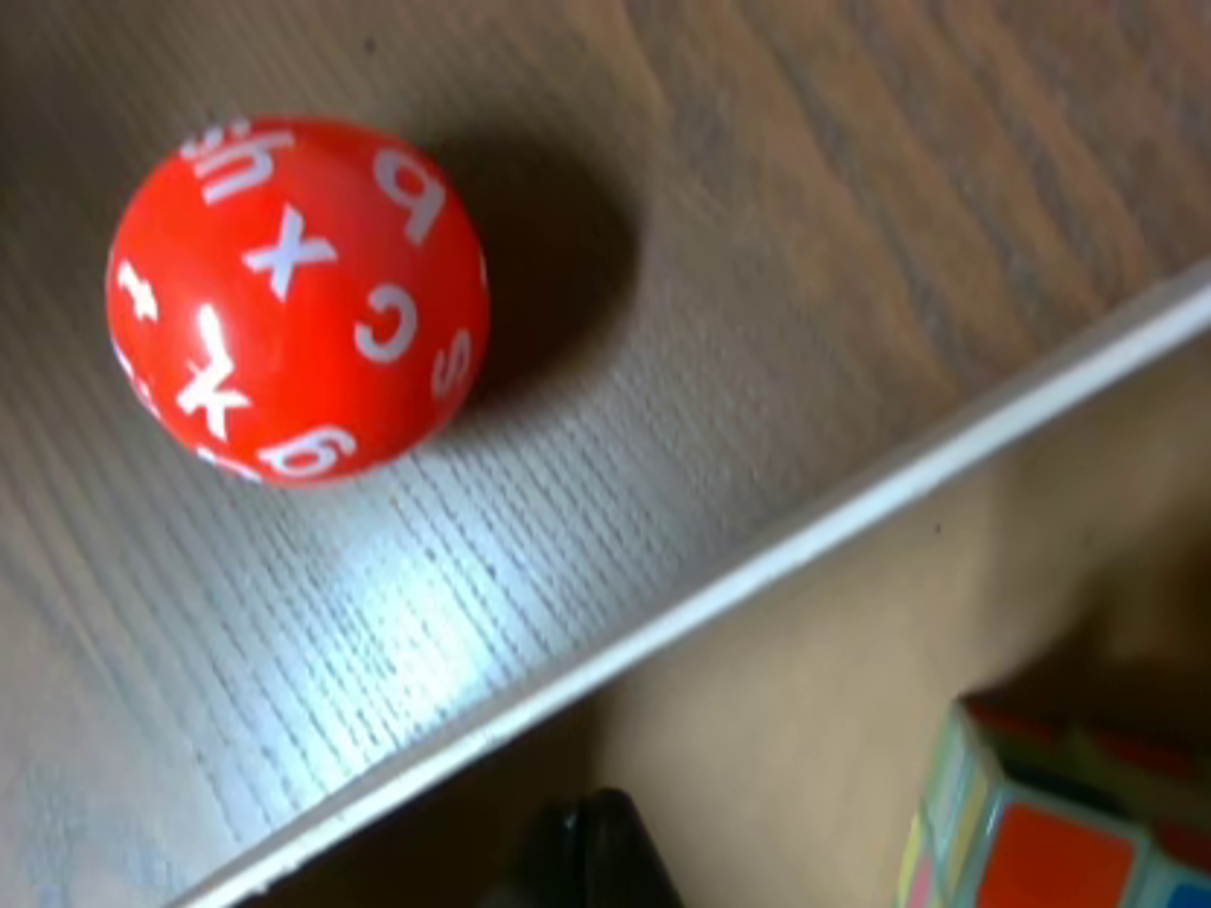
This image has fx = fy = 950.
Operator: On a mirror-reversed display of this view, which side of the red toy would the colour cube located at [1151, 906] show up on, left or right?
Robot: Left.
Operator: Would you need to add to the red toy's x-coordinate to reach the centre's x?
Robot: Yes.
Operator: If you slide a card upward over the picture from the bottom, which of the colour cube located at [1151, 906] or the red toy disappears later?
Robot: The red toy.
